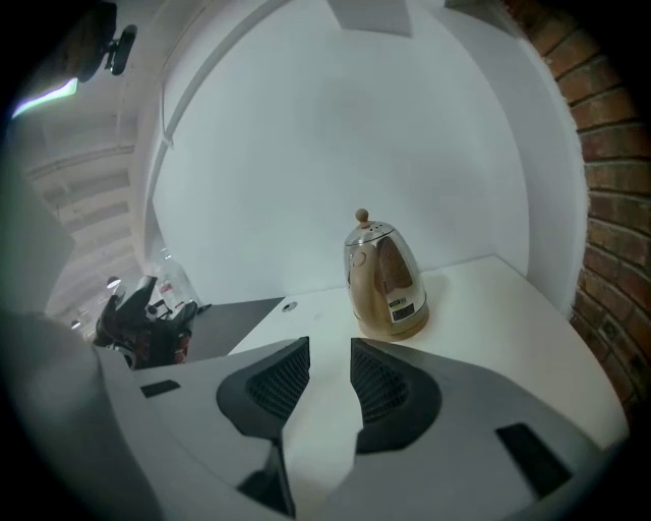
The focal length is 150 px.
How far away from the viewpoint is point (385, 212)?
41.0 cm

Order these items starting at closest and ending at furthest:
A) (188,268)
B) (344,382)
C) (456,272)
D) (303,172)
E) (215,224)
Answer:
(344,382)
(456,272)
(303,172)
(215,224)
(188,268)

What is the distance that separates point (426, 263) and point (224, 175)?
884 mm

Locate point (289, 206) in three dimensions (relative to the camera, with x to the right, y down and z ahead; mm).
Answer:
(-132, -194, 517)

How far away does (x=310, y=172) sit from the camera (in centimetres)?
44.5

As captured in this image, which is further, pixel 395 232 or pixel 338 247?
pixel 338 247

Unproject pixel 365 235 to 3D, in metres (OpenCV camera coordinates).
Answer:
(0.065, -0.042, 0.250)

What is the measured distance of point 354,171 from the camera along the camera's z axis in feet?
1.30

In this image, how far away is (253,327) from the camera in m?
0.53

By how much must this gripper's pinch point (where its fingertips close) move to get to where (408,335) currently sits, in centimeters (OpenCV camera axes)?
(15.6, 8.3, 13.8)

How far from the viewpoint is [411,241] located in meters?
0.41

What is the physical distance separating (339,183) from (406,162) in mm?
197

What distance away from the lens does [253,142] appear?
469 millimetres

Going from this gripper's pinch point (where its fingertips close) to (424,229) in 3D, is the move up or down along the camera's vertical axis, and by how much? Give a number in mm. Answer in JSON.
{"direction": "up", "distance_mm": 142}

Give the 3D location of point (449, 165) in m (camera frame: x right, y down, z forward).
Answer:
(0.313, -0.244, 0.291)

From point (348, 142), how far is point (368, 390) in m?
0.51

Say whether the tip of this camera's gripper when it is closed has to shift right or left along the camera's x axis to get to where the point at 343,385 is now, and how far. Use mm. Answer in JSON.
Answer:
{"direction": "right", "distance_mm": 35}

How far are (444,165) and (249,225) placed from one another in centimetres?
71.9

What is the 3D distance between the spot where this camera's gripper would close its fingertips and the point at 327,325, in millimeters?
307

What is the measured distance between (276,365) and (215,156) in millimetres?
898

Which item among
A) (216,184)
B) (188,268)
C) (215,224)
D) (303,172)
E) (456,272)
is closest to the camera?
(456,272)

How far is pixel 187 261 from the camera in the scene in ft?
3.38

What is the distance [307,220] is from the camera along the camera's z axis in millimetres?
513

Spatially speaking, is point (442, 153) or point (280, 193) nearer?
point (442, 153)

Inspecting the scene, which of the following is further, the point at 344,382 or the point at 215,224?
the point at 215,224

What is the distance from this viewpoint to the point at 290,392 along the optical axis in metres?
0.08

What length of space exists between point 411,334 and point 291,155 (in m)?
0.59
